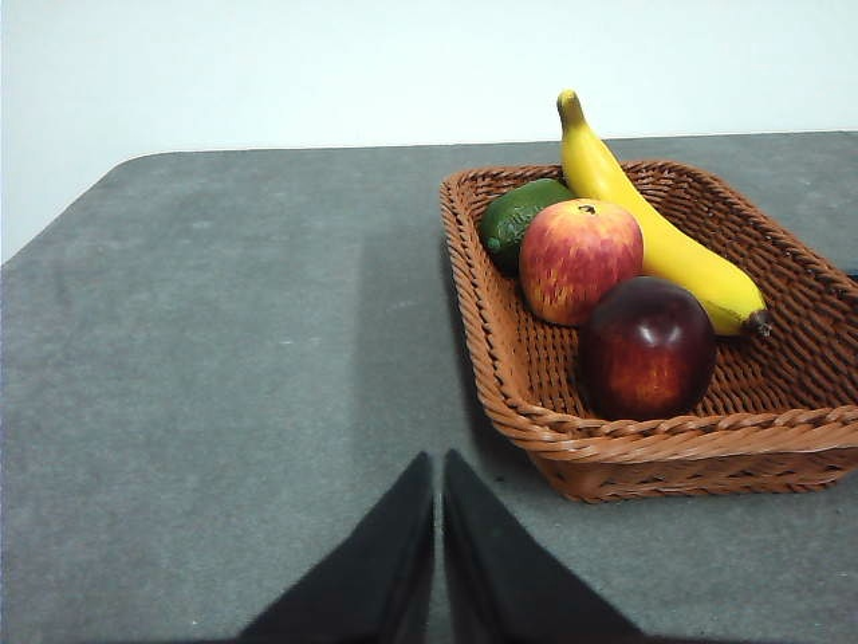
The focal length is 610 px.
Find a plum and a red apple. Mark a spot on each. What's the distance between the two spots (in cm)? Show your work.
Plum: at (646, 346), depth ≈ 26.5 cm
Red apple: at (579, 259), depth ≈ 32.5 cm
Gap across the image ≈ 4.7 cm
Depth gap = 32.5 − 26.5 = 6.0 cm
Total distance = √(gap across the image² + depth gap²) = √(4.7² + 6.0²) = 7.6 cm
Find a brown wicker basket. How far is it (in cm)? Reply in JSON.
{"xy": [536, 417], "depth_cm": 21.8}
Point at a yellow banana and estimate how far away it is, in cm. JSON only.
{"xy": [657, 228], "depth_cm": 38.0}
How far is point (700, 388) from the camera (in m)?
0.273
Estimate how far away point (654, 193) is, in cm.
45.6
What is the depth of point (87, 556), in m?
0.241
